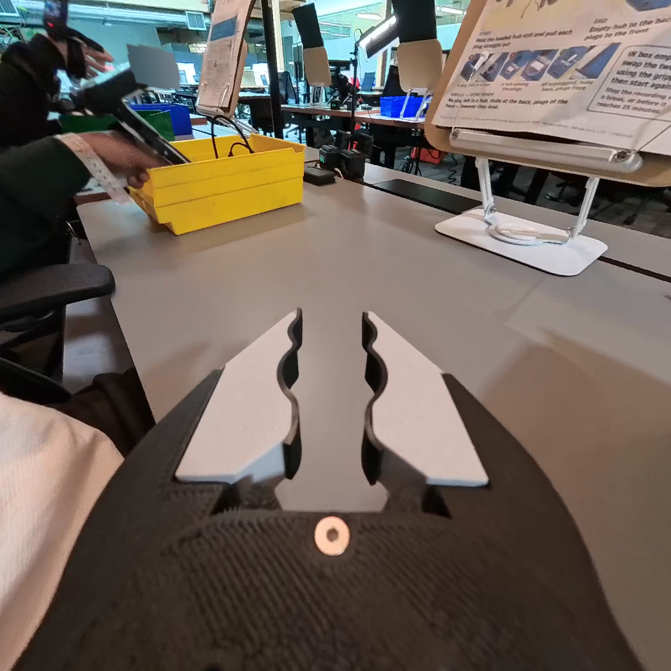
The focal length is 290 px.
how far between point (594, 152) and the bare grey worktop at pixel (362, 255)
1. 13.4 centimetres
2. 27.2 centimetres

2. 27.2 centimetres

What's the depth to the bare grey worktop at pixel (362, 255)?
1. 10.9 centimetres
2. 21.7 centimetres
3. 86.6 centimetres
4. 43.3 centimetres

4. 43.3 centimetres

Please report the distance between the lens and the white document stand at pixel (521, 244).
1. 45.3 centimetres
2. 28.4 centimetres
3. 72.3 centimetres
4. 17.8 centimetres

1. 45.3 centimetres

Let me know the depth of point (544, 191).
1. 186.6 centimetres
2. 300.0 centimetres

2. 300.0 centimetres

